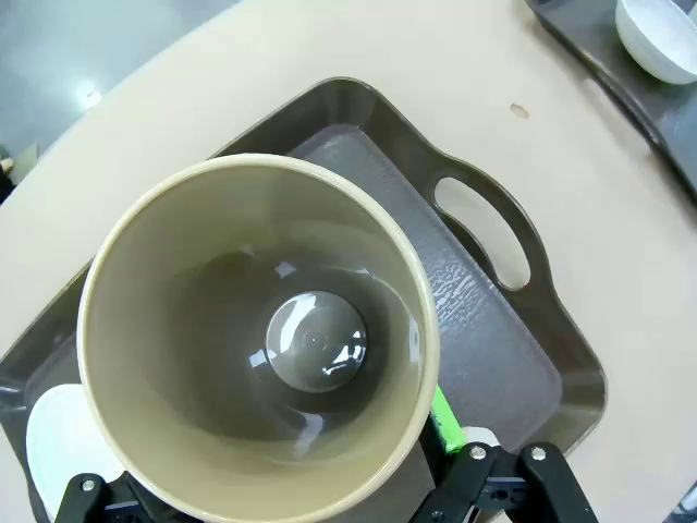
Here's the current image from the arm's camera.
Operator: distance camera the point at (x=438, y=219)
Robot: Maybe 25.2 cm.
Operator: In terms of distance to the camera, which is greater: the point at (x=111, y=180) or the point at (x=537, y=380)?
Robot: I think the point at (x=111, y=180).
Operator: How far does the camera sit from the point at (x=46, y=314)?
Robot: I'd estimate 22.8 cm.
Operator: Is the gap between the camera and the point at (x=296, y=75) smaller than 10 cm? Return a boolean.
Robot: False
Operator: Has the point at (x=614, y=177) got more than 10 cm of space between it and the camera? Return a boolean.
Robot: True
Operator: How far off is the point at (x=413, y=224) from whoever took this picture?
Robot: It's about 25.2 cm away.
